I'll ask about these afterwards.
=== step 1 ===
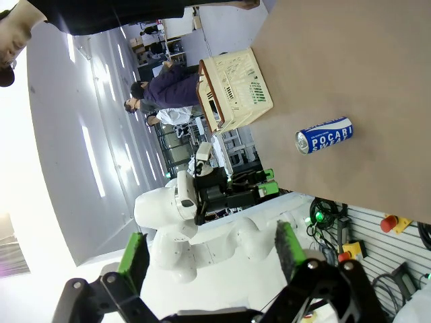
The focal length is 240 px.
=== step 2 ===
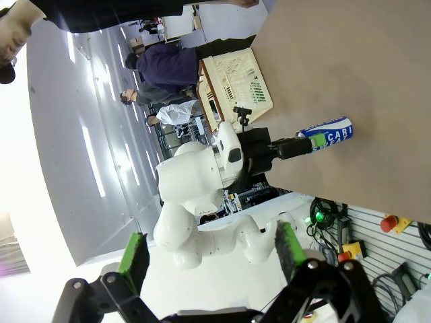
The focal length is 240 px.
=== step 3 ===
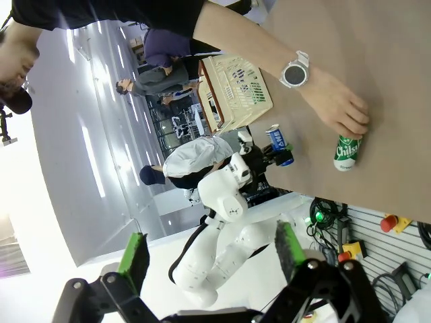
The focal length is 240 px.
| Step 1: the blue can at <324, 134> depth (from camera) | 1.5 feet. |
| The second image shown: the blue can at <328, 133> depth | 1.5 feet. |
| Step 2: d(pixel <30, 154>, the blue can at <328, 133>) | 7.8 feet. |
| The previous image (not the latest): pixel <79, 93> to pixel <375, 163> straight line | 12.3 feet. |
